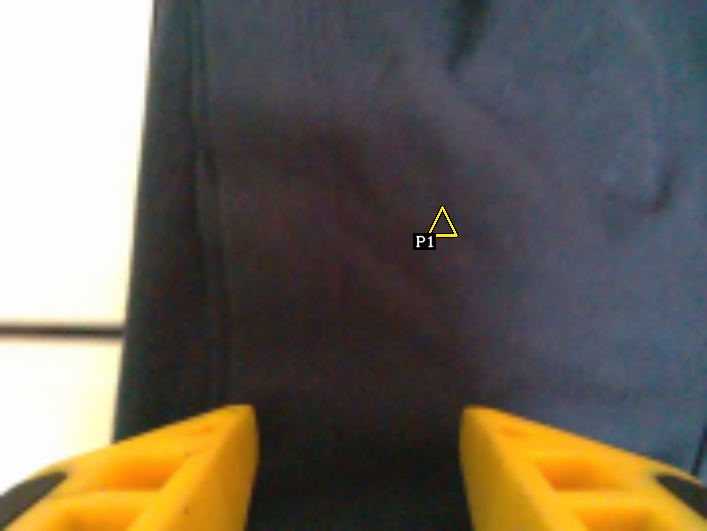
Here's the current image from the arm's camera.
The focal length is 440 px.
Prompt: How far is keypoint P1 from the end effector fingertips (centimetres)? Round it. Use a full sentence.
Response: The straight-line distance between the gripper tips and keypoint P1 is 5 cm.

